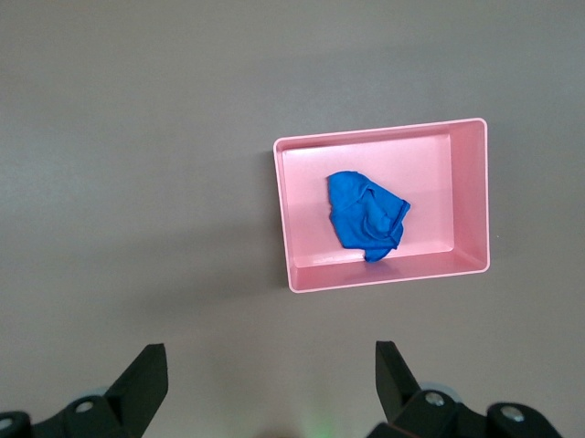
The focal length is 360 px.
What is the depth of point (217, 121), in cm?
60.2
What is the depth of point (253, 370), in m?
0.678
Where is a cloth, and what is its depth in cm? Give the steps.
Position in the image: (366, 216)
Edges: (329, 196), (399, 239)
Span in the image = √((399 − 329)² + (239 − 196)²) = 82 px
Physical span ≈ 14.7 cm
Distance = focal length × physical span / span in the image = 360 × 14.7 / 82 = 64.5 cm
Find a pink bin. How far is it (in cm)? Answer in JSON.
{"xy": [431, 164], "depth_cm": 62.3}
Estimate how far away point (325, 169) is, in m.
0.625
